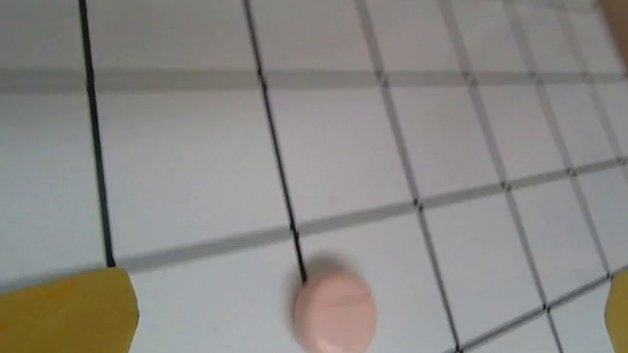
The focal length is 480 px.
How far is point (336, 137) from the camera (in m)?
0.329
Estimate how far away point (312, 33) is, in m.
0.351
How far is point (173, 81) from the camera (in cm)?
28.1
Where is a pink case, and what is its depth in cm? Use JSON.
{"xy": [335, 313], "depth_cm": 27.1}
